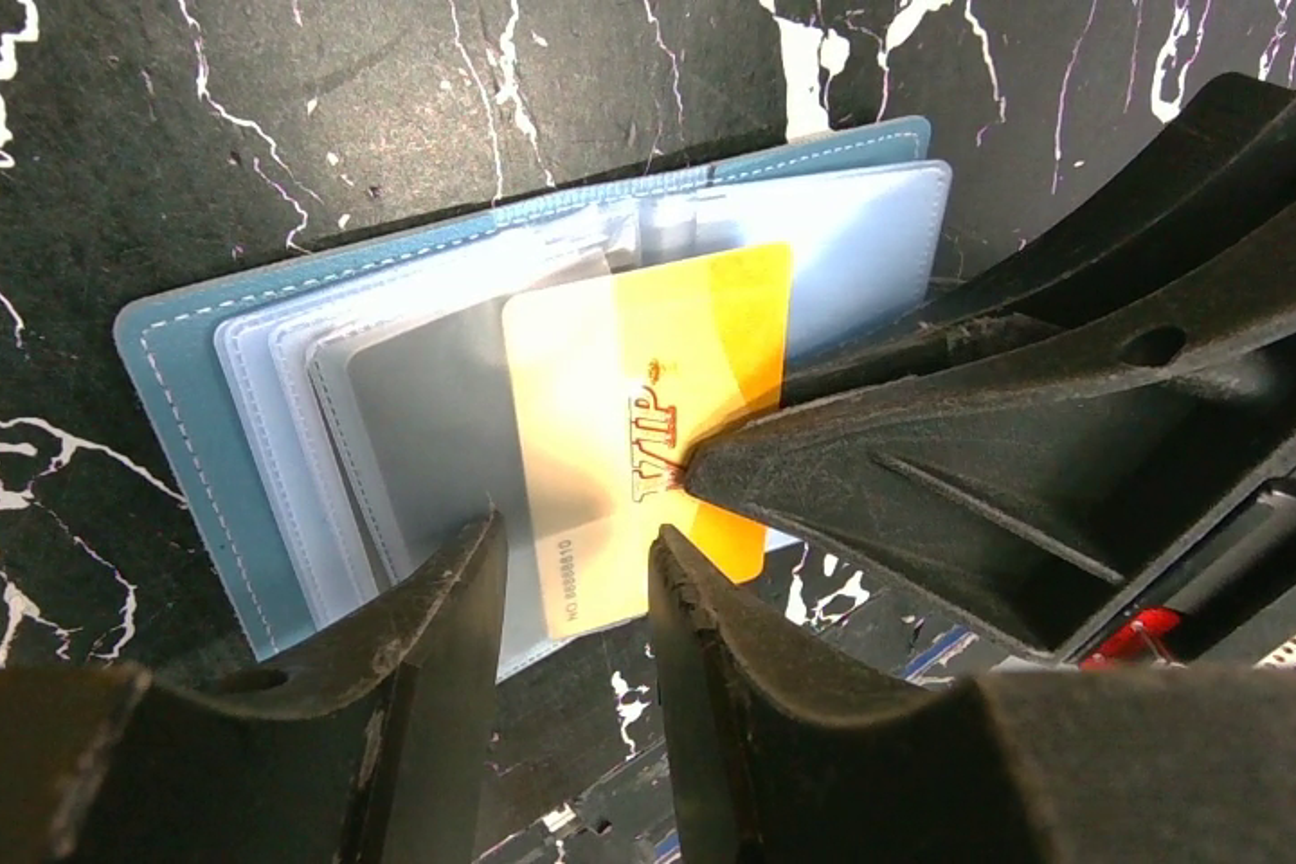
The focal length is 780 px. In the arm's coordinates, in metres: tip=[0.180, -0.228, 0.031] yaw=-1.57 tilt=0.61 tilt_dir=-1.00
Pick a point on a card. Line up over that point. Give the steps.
Card: at (645, 350)
Where the gripper would land: (553, 514)
Error right in the image ≈ 0.018 m
Error up in the image ≈ 0.032 m
Image right, in the arm's axes = (cos(yaw), sin(yaw)) = (cos(-1.57), sin(-1.57)) = (0.001, -1.000)
Image up, in the arm's axes = (-sin(yaw), cos(yaw)) = (1.000, 0.001)
Move = error right × image right + error up × image up = 0.018 × (0.001, -1.000) + 0.032 × (1.000, 0.001) = (0.032, -0.018) m
Target = tip + move = (0.180, -0.228) + (0.032, -0.018) = (0.212, -0.246) m
Distance to move = √(0.032² + (-0.018)²) = 0.037 m
Lined up before the move (within 0.02 m)? 0.037 ≥ 0.02, so no
